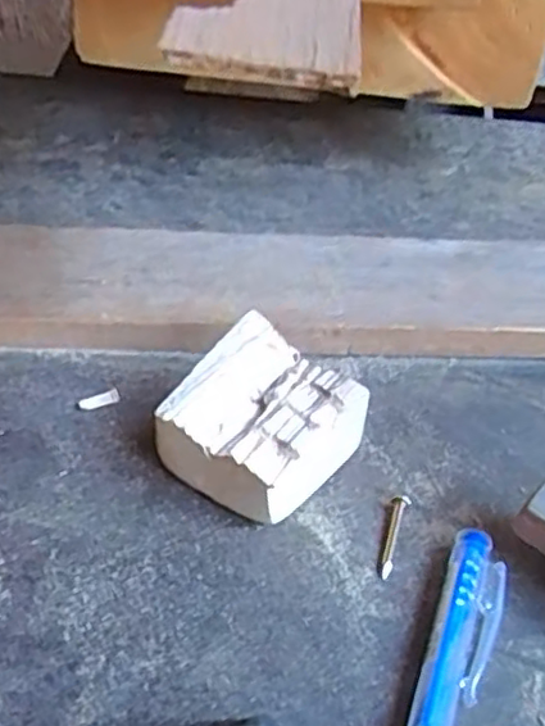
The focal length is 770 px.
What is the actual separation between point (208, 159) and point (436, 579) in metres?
0.199

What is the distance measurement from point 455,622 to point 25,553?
103 millimetres

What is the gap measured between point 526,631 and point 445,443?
60 mm

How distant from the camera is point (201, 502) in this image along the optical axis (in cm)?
19.6

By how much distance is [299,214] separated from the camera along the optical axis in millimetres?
295

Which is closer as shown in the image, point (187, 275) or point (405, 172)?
point (187, 275)

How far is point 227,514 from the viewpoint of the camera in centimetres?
19.3

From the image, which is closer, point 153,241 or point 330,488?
point 330,488

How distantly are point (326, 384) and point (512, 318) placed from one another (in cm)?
7.2

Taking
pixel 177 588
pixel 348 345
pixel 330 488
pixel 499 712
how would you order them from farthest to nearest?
pixel 348 345 > pixel 330 488 > pixel 177 588 > pixel 499 712

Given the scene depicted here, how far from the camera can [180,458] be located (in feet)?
0.621

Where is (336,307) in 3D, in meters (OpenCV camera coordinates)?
(0.019, -0.015, 0.241)

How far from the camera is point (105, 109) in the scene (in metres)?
0.343

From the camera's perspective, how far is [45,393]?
0.734ft

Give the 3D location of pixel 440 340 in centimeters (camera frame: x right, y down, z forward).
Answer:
(5.1, -0.6, 24.0)

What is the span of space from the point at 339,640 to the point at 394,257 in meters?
0.134

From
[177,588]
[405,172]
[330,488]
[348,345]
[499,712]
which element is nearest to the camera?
[499,712]

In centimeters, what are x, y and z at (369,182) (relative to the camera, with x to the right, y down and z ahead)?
(3.8, -6.6, 31.6)

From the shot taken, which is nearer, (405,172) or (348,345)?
(348,345)

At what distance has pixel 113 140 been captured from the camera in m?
0.325

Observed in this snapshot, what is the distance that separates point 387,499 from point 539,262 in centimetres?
11.3

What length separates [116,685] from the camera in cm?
15.9

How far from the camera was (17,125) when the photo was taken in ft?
1.082
